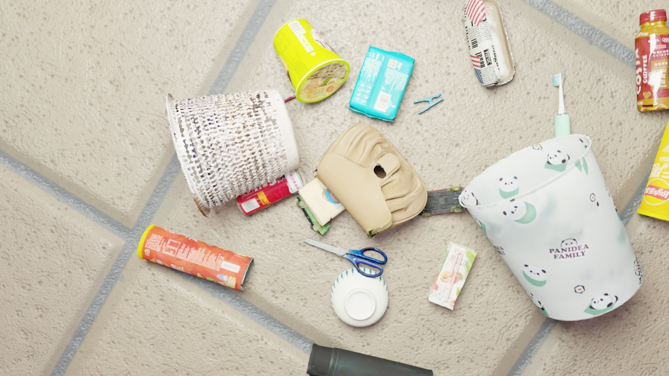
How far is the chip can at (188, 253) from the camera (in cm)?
94.4
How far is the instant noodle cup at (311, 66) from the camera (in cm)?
87.4
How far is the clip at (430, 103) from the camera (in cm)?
91.6
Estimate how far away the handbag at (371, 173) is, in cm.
87.9
